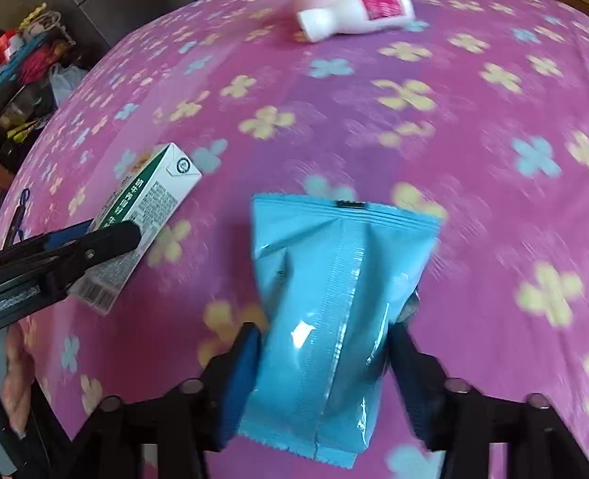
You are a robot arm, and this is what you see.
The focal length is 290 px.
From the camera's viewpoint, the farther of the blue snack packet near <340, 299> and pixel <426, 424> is the blue snack packet near <340, 299>.
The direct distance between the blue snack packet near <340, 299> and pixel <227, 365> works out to 47 mm.
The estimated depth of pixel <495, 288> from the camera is 117 mm.
